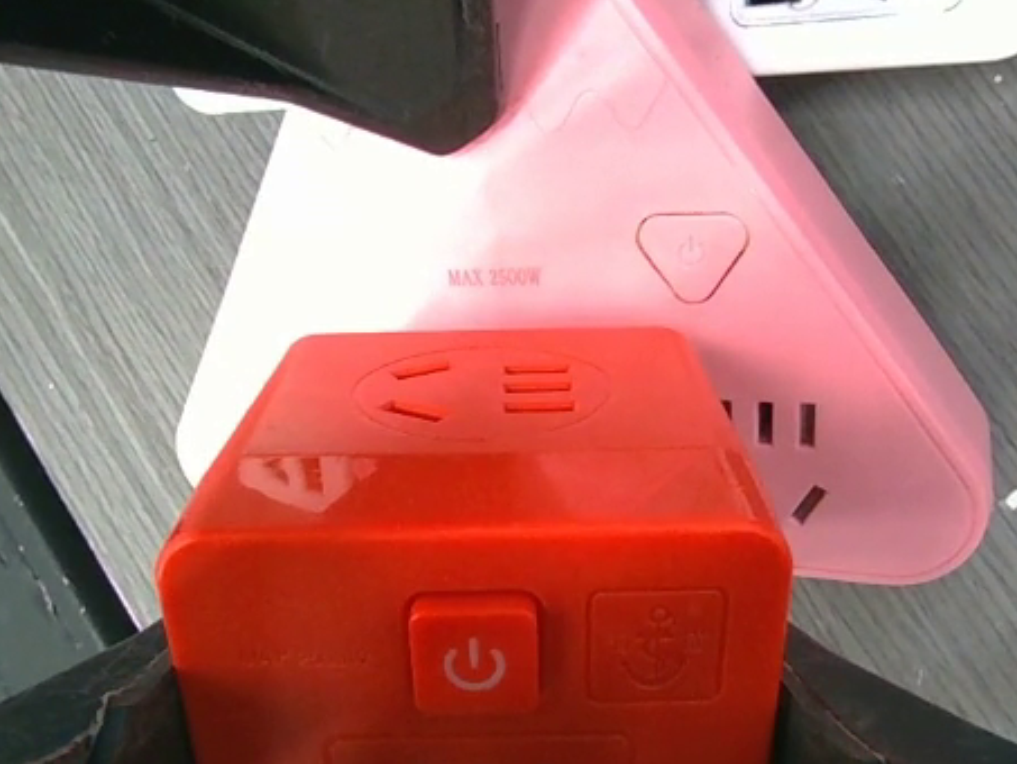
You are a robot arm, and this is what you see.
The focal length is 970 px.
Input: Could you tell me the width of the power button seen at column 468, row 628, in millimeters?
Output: 12mm
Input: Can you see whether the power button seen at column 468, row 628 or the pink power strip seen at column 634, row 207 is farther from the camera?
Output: the pink power strip
